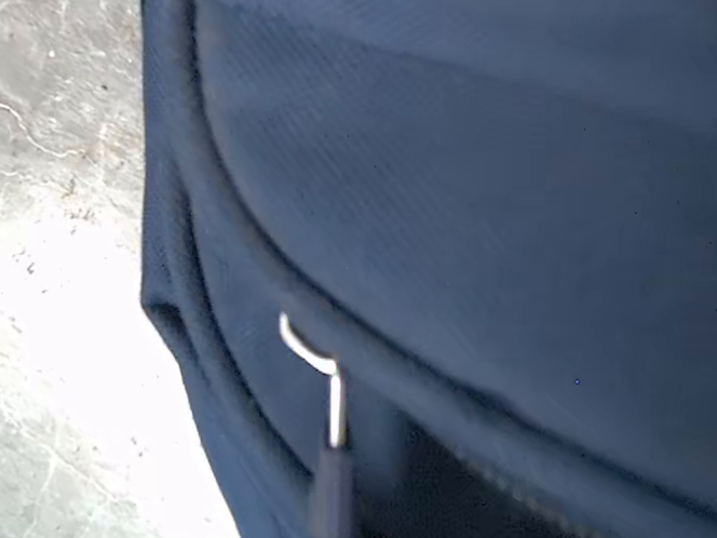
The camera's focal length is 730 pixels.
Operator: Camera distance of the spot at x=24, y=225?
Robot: 208mm
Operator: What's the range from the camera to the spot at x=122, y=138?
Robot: 202mm
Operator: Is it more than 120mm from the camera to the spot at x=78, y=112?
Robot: yes
